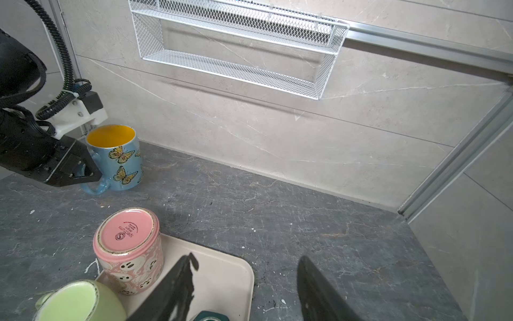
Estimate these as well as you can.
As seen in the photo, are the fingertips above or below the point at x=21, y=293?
Above.
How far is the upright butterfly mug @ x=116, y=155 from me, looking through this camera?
34.8 cm.
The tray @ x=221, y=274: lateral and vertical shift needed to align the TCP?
Left 4.2 cm / down 26.3 cm.
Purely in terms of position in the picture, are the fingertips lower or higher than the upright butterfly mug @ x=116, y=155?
Lower.
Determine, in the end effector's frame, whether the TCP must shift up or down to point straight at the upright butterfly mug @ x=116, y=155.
Down.
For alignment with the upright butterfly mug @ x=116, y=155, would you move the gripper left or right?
Left.
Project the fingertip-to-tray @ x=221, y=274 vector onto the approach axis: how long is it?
16.3 cm.
